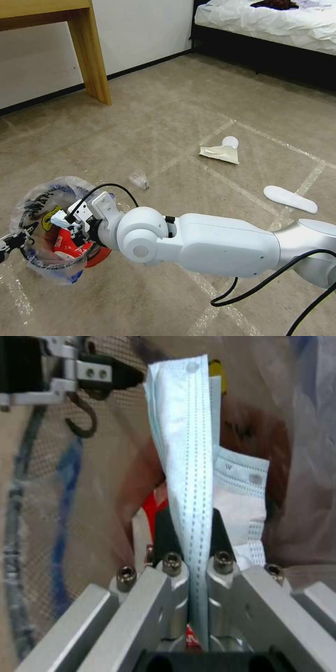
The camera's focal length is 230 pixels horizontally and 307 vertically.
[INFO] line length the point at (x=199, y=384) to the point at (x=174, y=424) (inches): 0.8
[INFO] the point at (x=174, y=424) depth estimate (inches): 4.5
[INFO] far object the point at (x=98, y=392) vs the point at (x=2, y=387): point at (x=98, y=392)
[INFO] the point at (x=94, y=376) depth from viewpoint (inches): 6.9
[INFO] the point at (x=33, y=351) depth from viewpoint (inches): 5.7
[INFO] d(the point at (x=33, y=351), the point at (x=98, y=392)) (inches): 2.0
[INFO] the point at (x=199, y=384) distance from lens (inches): 4.7
